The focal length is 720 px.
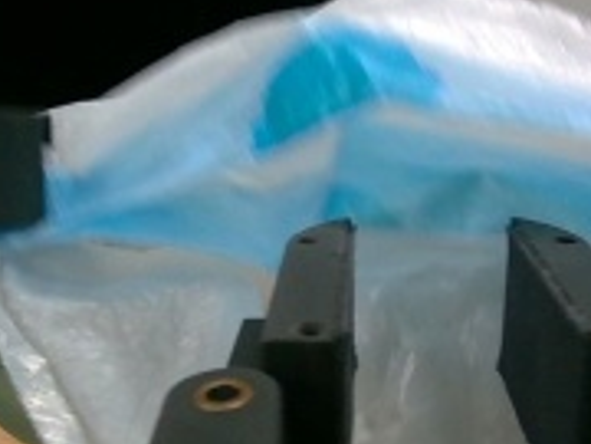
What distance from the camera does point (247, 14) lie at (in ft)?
5.134

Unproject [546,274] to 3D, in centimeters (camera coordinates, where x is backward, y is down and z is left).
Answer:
(-8.7, 0.7, -3.2)

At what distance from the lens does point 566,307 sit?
7.9 cm

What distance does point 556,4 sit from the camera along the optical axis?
1754mm

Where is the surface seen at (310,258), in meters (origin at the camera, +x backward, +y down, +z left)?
(-0.096, 0.005, -0.002)

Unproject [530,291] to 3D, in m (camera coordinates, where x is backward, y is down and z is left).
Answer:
(-0.091, 0.009, -0.031)

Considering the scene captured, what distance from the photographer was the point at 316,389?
0.254 ft

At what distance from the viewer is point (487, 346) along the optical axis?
5.70 inches

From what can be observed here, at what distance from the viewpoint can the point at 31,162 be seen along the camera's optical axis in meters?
0.150

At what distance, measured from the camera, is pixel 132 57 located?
4.518 feet

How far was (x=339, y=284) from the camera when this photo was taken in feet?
0.291

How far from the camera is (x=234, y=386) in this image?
73mm
